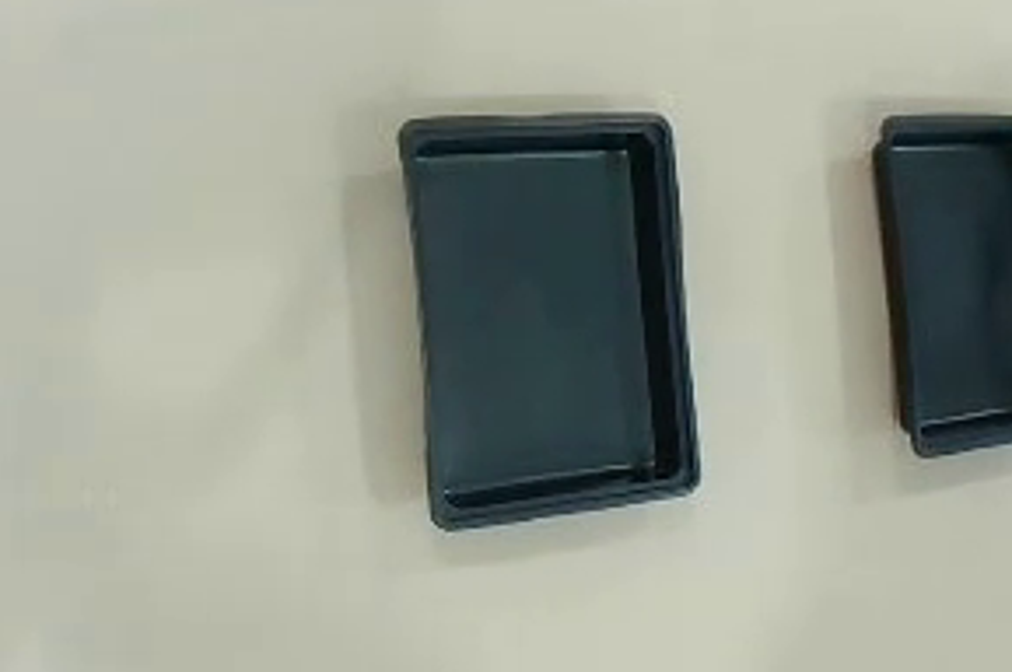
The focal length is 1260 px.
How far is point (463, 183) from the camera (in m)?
0.60
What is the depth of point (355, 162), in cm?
58.0
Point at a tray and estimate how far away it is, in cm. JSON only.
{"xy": [558, 383], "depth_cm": 62.7}
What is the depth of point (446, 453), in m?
0.59
